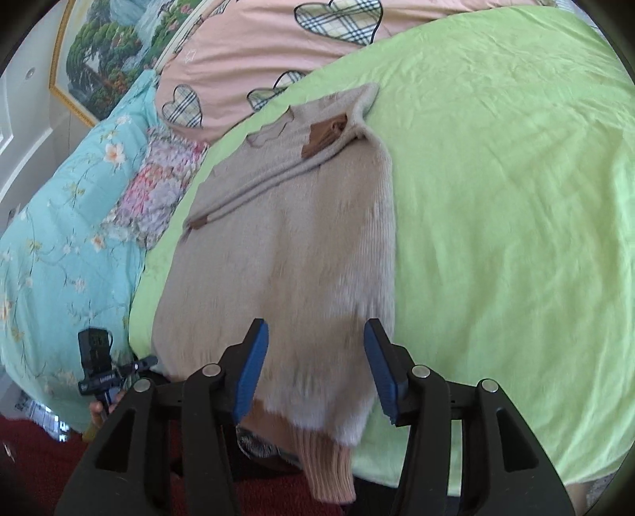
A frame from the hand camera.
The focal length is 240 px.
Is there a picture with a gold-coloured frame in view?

Yes, part of one is visible at the upper left.

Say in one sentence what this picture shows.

A beige sweater is laid out on a bed with a light green sheet, with your gripper's black and blue fingers in front of it.

Distance of the surface at x=222, y=96 from the lens?

57.8cm

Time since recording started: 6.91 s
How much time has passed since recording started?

6.91 s

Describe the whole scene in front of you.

You are looking at a bed with a light green sheet, where a beige sweater with brown patches is spread out with its sleeves folded in. Around it are a pink pillow with plaid hearts, a light blue floral fabric and a small floral cushion, and a framed landscape picture is at the upper left. Your gripper's two fingers are in the foreground, and another black device is held by someone's hand at the lower left.

